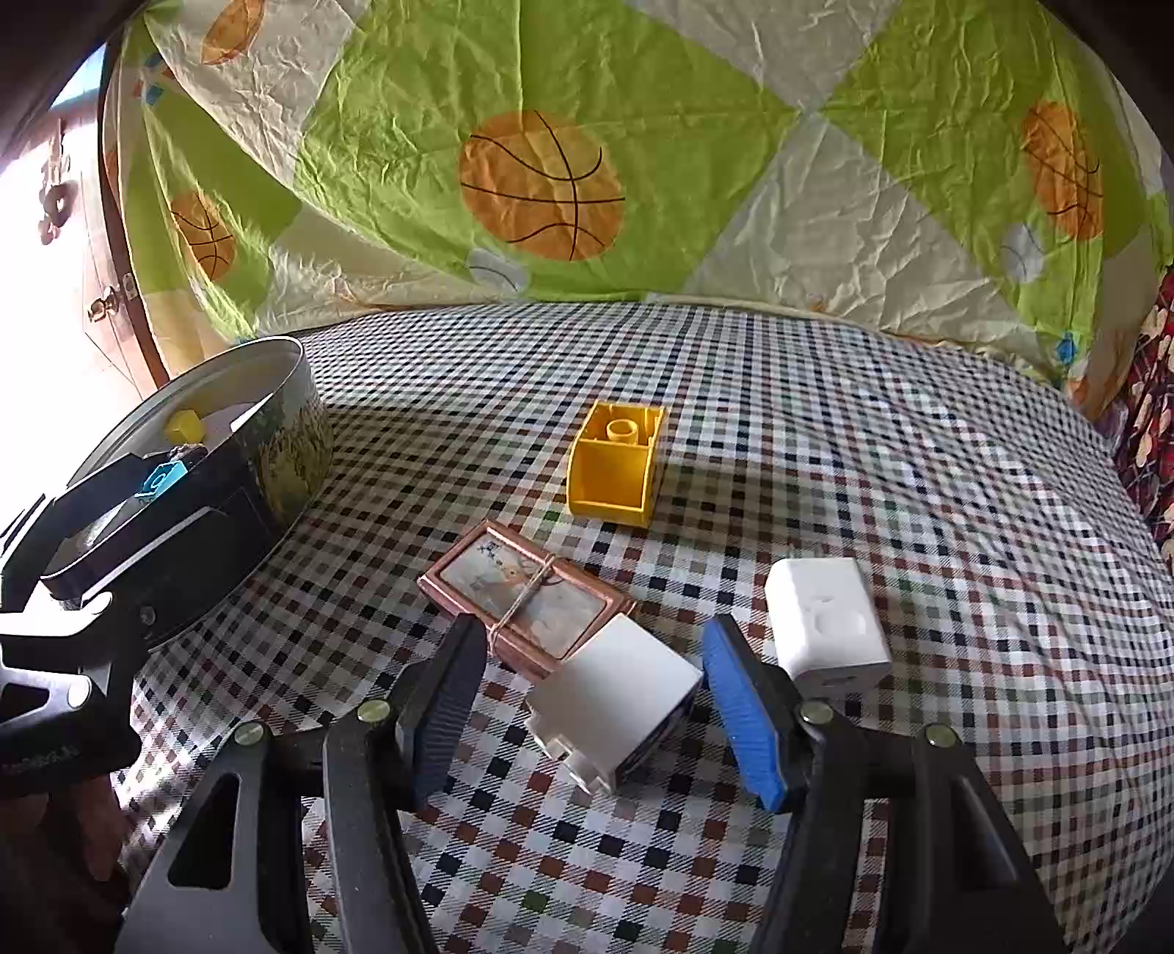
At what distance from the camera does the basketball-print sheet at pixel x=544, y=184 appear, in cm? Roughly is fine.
The basketball-print sheet at pixel x=544, y=184 sits about 33 cm away.
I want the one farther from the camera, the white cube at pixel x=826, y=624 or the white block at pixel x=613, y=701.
Looks like the white cube.
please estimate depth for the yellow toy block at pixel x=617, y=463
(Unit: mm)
About 176 mm from the camera.
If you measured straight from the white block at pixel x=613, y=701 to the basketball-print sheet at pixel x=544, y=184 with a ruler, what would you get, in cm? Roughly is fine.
approx 41 cm
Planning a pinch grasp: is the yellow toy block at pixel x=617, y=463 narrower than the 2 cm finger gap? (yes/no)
no
